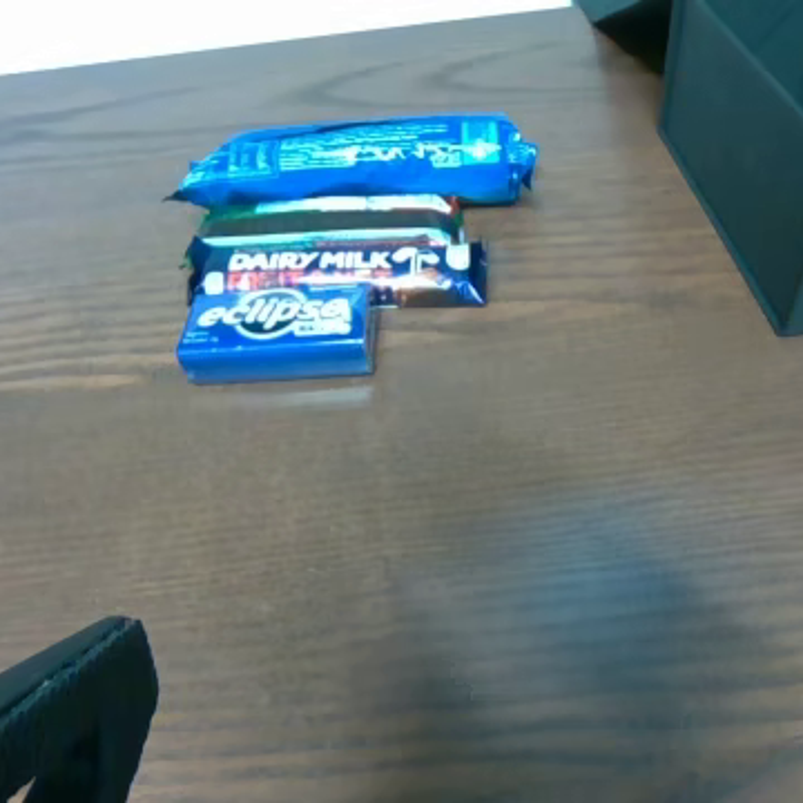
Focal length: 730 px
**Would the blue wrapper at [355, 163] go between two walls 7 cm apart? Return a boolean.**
True

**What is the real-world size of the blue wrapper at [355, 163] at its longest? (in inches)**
6.8 in.

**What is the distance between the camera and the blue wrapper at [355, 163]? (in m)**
0.354 m.

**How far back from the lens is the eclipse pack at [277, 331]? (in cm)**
29.7 cm.

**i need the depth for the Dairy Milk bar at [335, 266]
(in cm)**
32.9 cm.

